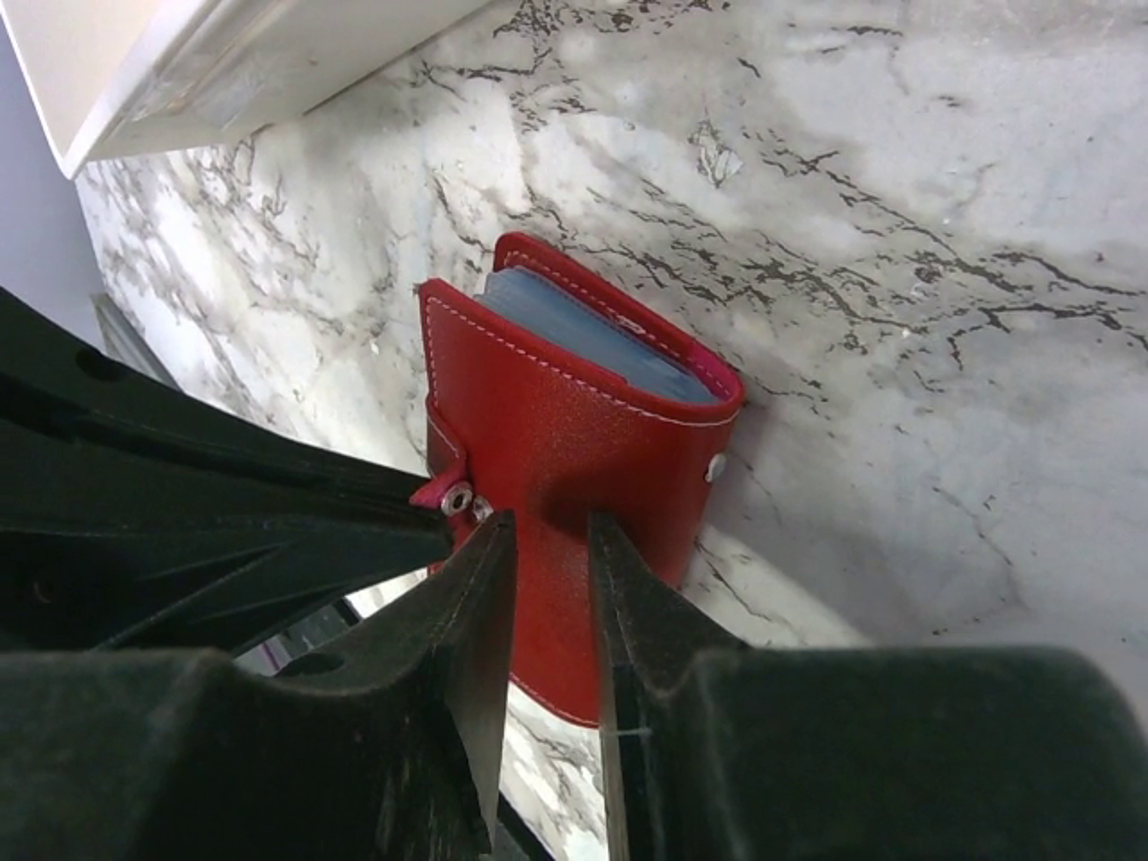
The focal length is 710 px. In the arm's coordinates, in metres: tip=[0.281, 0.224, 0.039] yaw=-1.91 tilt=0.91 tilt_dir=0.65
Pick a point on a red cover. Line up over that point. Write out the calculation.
Red cover: pixel (551, 438)
Going straight down, the gripper lands at: (566, 520)
Error right in the picture ≈ -0.002 m
Error up in the picture ≈ 0.020 m
Picture right, in the arm's axes = (cos(yaw), sin(yaw)) = (cos(-1.91), sin(-1.91)) = (-0.333, -0.943)
Picture up, in the arm's axes = (-sin(yaw), cos(yaw)) = (0.943, -0.333)
Move = error right × picture right + error up × picture up = -0.002 × (-0.333, -0.943) + 0.020 × (0.943, -0.333) = (0.020, -0.005) m
Target = tip + move = (0.281, 0.224) + (0.020, -0.005) = (0.301, 0.219) m
Length of the move = √(0.020² + (-0.005)²) = 0.021 m
Lined up to begin with (within 0.02 m)? 0.021 ≥ 0.02, so no
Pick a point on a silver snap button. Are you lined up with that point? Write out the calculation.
Silver snap button: pixel (456, 501)
Going straight down, the gripper lands at: (566, 520)
Error right in the picture ≈ -0.031 m
Error up in the picture ≈ -0.005 m (as if seen from straight overhead; perspective puts the point's pixel above the landing spot)
Picture right, in the arm's axes = (cos(yaw), sin(yaw)) = (cos(-1.91), sin(-1.91)) = (-0.333, -0.943)
Picture up, in the arm's axes = (-sin(yaw), cos(yaw)) = (0.943, -0.333)
Move = error right × picture right + error up × picture up = -0.031 × (-0.333, -0.943) + (-0.005) × (0.943, -0.333) = (0.006, 0.031) m
Target = tip + move = (0.281, 0.224) + (0.006, 0.031) = (0.287, 0.255) m
Length of the move = √(0.006² + 0.031²) = 0.032 m
Lined up (within 0.02 m)? 0.032 ≥ 0.02, so no
